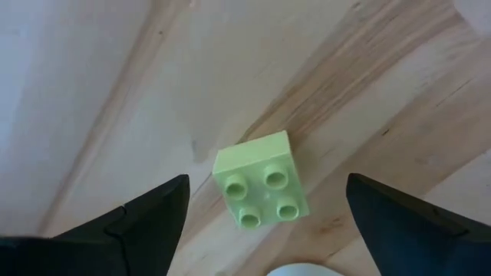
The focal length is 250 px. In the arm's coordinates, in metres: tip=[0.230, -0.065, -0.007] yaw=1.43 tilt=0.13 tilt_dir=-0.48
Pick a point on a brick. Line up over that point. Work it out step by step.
Brick: pixel (261, 191)
Going straight down, the gripper lands at: (270, 183)
Error right in the picture ≈ -0.004 m
Error up in the picture ≈ 0.006 m (measured parallel to the ground, though from here the point appears below the landing spot)
Picture right, in the arm's axes = (cos(yaw), sin(yaw)) = (cos(1.43), sin(1.43)) = (0.140, 0.990)
Picture up, in the arm's axes = (-sin(yaw), cos(yaw)) = (-0.990, 0.140)
Move = error right × picture right + error up × picture up = -0.004 × (0.140, 0.990) + 0.006 × (-0.990, 0.140) = (-0.006, -0.003) m
New position = tip + move = (0.230, -0.065) + (-0.006, -0.003) = (0.224, -0.068) m
Distance to move = √((-0.006)² + (-0.003)²) = 0.007 m
Lined up to begin with (within 0.02 m)? 0.007 < 0.02, so yes
